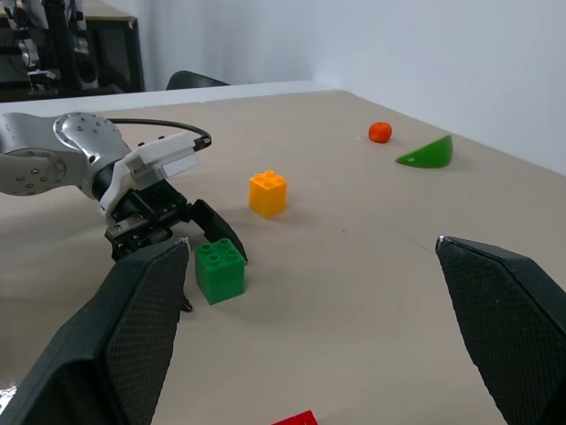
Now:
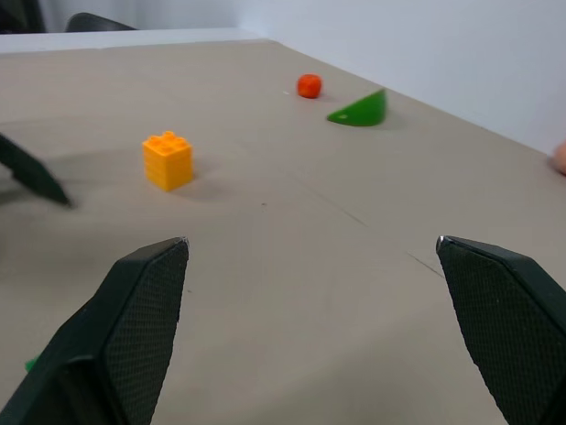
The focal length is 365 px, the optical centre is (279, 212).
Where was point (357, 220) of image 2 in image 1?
[425, 248]
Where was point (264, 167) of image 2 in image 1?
[343, 201]
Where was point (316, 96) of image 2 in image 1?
[386, 141]
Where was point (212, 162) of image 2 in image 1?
[300, 196]
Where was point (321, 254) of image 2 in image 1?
[394, 273]
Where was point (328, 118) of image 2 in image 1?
[397, 161]
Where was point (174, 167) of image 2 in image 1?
[273, 198]
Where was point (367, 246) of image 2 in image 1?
[434, 270]
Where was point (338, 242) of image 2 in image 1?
[408, 265]
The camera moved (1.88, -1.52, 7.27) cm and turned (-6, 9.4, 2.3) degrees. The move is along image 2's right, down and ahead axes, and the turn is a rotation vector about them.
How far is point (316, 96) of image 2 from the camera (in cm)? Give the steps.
In image 1: (386, 141)
Lens distortion: small
Corrected for the turn = (386, 141) rotated by (6, -9.4, -2.3) degrees = (322, 100)
Shift in x = 322 − 316 = 6 px, too small to triangulate
Estimated depth ≈ 58.5 cm
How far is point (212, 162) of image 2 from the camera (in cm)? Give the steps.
In image 1: (300, 196)
Lens distortion: small
Corrected for the turn = (300, 196) rotated by (6, -9.4, -2.3) degrees = (238, 158)
Shift in x = 238 − 212 = 26 px
Pixels from centre = 238 − 279 = -41 px
Depth = (focal length × move right − pixels from centre × move ahead) ÷ shift = (365 × 1.88 − (-41) × 7.27) ÷ 26 = (686.2 − (-298.07)) ÷ 26 = 984.27 ÷ 26 = 37.9 cm
